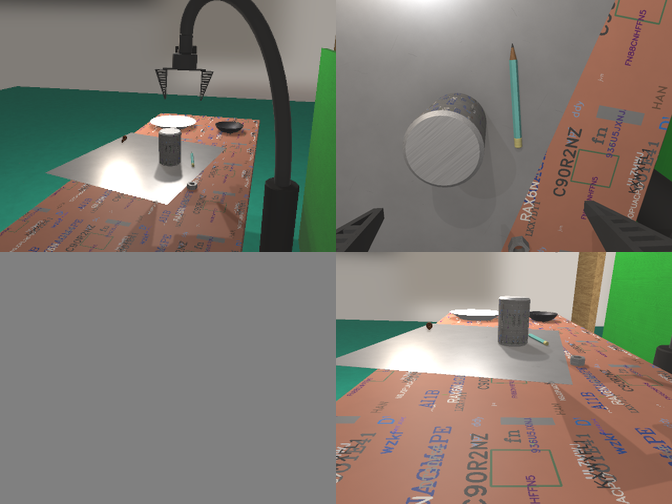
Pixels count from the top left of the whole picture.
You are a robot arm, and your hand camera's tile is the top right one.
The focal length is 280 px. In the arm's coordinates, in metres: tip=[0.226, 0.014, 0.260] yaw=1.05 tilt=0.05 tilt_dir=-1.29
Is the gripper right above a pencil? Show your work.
Pencil: at (515, 98)
Where the gripper would land: (489, 117)
Error right in the picture ~ 0.033 m
Error up in the picture ~ 0.026 m
Picture right, in the arm's axes = (cos(yaw), sin(yaw)) = (cos(1.05), sin(1.05)) = (0.498, 0.867)
Picture up, in the arm's axes = (-sin(yaw), cos(yaw)) = (-0.867, 0.498)
Move = error right * picture right + error up * picture up = 0.033 * (0.498, 0.867) + 0.026 * (-0.867, 0.498) = (-0.006, 0.042) m
New position = tip + move = (0.226, 0.014) + (-0.006, 0.042) = (0.220, 0.056) m
Length of the move = sqrt((-0.006)**2 + 0.042**2) = 0.042 m
Lined up (within 0.02 m)? 0.042 >= 0.02, so no
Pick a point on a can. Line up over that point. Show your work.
Can: at (446, 141)
Where the gripper would land: (489, 117)
Error right in the picture ~ -0.037 m
Error up in the picture ~ 0.006 m, after correcting for the viewing angle (in raw pixels, the point is below the landing spot)
Picture right, in the arm's axes = (cos(yaw), sin(yaw)) = (cos(1.05), sin(1.05)) = (0.498, 0.867)
Picture up, in the arm's axes = (-sin(yaw), cos(yaw)) = (-0.867, 0.498)
Move = error right * picture right + error up * picture up = -0.037 * (0.498, 0.867) + 0.006 * (-0.867, 0.498) = (-0.024, -0.029) m
New position = tip + move = (0.226, 0.014) + (-0.024, -0.029) = (0.202, -0.015) m
Length of the move = sqrt((-0.024)**2 + (-0.029)**2) = 0.038 m
Already lined up (within 0.02 m)? 0.038 >= 0.02, so no
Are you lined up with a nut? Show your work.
Nut: at (518, 242)
Where the gripper would land: (489, 117)
Error right in the picture ~ 0.037 m
Error up in the picture ~ -0.173 m
Picture right, in the arm's axes = (cos(yaw), sin(yaw)) = (cos(1.05), sin(1.05)) = (0.498, 0.867)
Picture up, in the arm's axes = (-sin(yaw), cos(yaw)) = (-0.867, 0.498)
Move = error right * picture right + error up * picture up = 0.037 * (0.498, 0.867) + (-0.173) * (-0.867, 0.498) = (0.168, -0.054) m
New position = tip + move = (0.226, 0.014) + (0.168, -0.054) = (0.394, -0.040) m
Length of the move = sqrt(0.168**2 + (-0.054)**2) = 0.176 m
Lined up (within 0.02 m)? 0.176 >= 0.02, so no
